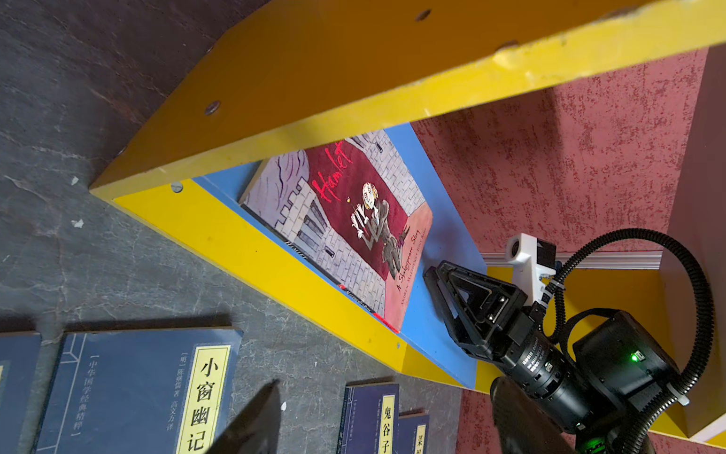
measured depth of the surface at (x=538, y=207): 74.3 centimeters.
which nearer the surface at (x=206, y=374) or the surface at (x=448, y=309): The surface at (x=206, y=374).
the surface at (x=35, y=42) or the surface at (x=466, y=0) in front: The surface at (x=466, y=0).
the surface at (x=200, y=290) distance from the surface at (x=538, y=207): 72.9 centimeters.
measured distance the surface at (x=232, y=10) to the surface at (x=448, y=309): 39.4 centimeters.
